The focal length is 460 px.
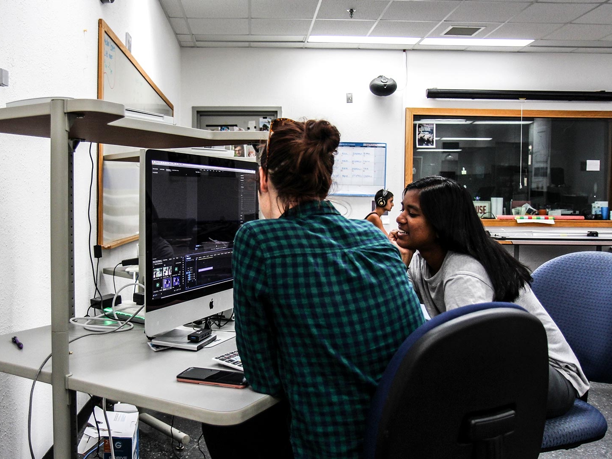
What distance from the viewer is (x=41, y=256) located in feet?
5.33

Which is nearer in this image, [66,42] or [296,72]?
[66,42]

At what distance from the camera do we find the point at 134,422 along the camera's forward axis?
5.47ft

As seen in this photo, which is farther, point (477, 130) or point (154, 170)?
point (477, 130)

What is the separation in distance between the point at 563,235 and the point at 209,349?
464 centimetres

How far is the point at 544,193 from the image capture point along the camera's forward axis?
16.6 ft

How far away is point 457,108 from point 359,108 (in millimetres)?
1047

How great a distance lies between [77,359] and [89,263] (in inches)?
44.6

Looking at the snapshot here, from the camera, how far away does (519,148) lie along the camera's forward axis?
5016 millimetres

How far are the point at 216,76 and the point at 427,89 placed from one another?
2220mm

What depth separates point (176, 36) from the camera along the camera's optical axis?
4476 millimetres

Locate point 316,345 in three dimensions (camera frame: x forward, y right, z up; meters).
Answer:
(0.82, 0.02, -0.21)

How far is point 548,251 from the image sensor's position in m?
5.02

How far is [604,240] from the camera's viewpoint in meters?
4.54

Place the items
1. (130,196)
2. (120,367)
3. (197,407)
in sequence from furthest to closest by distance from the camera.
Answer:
(130,196)
(120,367)
(197,407)

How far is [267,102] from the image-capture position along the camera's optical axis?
4.84 meters

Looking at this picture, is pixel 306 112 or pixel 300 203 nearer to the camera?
pixel 300 203

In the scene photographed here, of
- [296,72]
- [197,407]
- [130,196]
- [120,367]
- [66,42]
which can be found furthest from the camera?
[296,72]

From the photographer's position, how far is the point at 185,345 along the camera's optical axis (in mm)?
1160

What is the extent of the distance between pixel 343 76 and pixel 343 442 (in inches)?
178

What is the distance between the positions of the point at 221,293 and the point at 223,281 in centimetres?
4

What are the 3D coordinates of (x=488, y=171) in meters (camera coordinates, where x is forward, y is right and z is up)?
(5.03, 1.99, 0.63)

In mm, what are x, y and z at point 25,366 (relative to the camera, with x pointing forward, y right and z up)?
(976, -594, -290)
